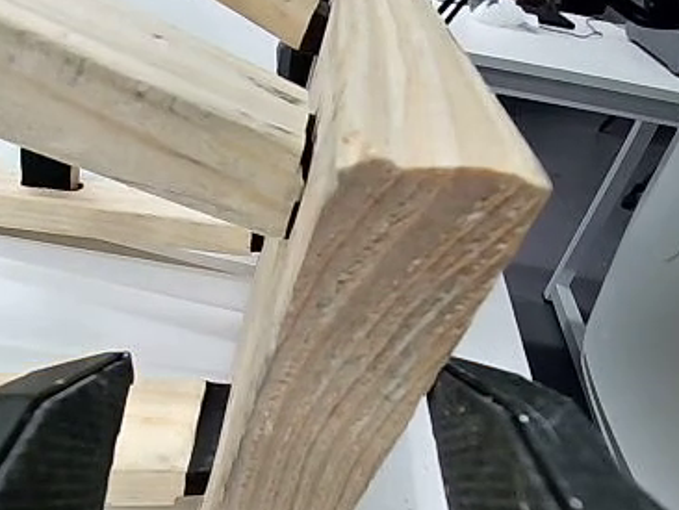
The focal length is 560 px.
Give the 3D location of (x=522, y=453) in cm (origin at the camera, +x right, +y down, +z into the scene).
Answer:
(2.2, 2.4, 6.6)

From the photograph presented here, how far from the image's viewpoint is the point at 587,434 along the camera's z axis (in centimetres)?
6.8

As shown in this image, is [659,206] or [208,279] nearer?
[659,206]

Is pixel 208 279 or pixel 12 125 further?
pixel 208 279

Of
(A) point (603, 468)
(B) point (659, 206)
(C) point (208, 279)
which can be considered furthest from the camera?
(C) point (208, 279)

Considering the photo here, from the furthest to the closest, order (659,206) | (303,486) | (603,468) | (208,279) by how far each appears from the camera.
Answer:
1. (208,279)
2. (659,206)
3. (303,486)
4. (603,468)

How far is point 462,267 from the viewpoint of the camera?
0.074m

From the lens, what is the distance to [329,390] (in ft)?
0.275

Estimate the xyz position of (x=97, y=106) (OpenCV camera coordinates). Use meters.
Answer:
(-0.034, -0.021, 0.081)

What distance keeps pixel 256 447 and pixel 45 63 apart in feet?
0.213

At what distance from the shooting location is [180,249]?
0.966 feet

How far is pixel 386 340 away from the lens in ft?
0.261

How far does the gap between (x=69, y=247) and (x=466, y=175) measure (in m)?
0.260

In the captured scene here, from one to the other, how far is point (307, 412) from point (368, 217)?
3.4cm

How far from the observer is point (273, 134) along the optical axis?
0.294 ft

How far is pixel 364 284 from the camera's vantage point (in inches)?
2.94

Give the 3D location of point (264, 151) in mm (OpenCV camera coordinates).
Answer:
(-12, -16, 90)

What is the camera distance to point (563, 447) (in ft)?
0.212

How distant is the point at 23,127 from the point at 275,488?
7.1 centimetres

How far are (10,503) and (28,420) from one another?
1.1 cm

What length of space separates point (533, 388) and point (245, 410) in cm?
4.4

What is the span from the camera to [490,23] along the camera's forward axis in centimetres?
101.9

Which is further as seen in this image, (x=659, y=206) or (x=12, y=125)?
(x=659, y=206)
